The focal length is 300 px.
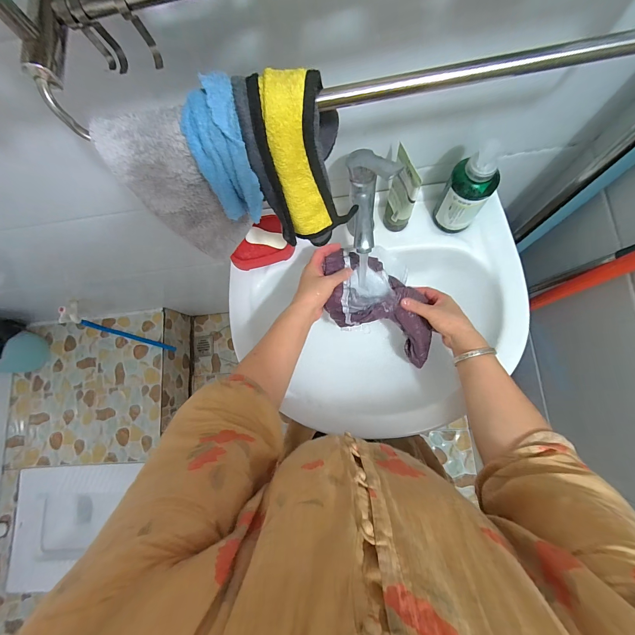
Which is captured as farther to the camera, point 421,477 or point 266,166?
point 421,477

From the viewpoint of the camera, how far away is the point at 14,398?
138.2 cm

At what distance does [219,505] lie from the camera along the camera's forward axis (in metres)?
0.235

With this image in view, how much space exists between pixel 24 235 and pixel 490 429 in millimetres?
1591

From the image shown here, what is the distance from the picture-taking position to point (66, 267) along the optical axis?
127.0 cm

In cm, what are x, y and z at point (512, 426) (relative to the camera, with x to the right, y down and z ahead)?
(23.1, 13.0, 35.8)

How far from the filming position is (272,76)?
0.742 feet

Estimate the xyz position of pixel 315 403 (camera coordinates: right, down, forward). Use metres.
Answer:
(-0.003, 0.159, 0.555)

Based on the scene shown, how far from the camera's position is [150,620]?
0.494 ft

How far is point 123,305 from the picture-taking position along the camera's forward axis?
1.392 m

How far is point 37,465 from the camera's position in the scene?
129.8 cm

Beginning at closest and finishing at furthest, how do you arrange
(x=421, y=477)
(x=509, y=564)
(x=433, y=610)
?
(x=433, y=610)
(x=509, y=564)
(x=421, y=477)

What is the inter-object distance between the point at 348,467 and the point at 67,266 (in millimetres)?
1491

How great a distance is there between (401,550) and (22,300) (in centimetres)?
173.7

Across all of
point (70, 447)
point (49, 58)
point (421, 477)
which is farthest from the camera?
point (70, 447)

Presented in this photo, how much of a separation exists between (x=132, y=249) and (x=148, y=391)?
62.0 cm

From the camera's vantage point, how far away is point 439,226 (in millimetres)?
593

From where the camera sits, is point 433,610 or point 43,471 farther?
point 43,471

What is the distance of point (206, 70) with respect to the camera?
0.347 metres

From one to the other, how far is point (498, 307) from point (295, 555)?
0.543m

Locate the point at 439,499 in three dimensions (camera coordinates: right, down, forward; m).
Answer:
(0.108, 0.162, 0.269)

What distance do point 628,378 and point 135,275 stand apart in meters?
1.632

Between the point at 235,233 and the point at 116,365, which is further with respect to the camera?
the point at 116,365
